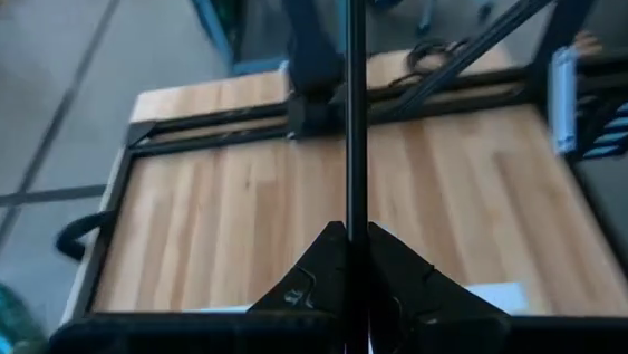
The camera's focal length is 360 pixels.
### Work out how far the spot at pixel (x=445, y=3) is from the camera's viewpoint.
about 218.2 cm

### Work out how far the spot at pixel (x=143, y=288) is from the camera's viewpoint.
about 54.9 cm

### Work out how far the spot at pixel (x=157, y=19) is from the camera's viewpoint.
about 270.2 cm

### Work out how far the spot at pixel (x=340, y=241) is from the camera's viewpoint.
about 9.0 cm

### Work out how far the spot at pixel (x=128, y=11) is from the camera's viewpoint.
about 285.8 cm

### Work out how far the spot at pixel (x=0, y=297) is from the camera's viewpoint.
about 36.9 cm

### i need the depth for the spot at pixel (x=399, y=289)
about 6.7 cm

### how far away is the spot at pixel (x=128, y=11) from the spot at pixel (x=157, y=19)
about 35.8 cm

